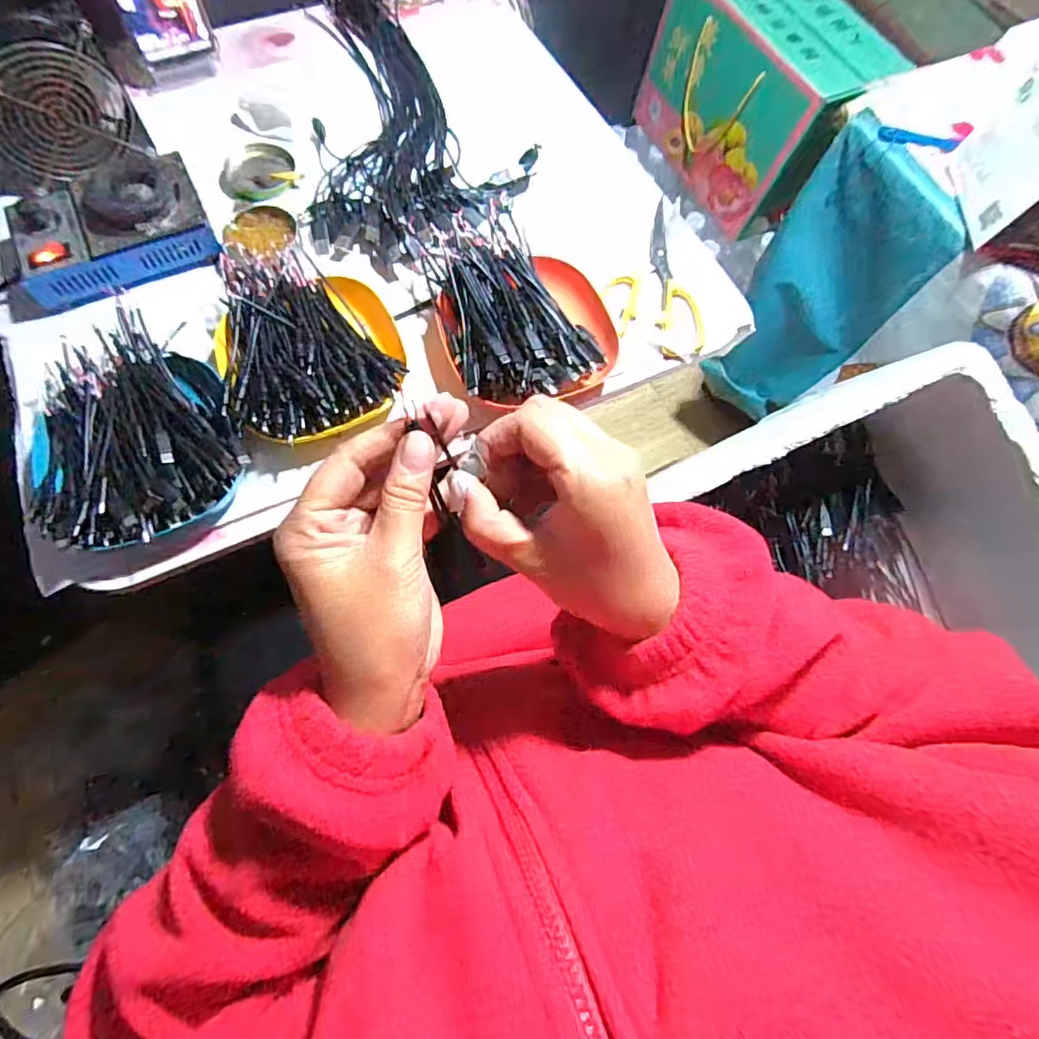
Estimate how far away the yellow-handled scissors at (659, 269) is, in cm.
50.4
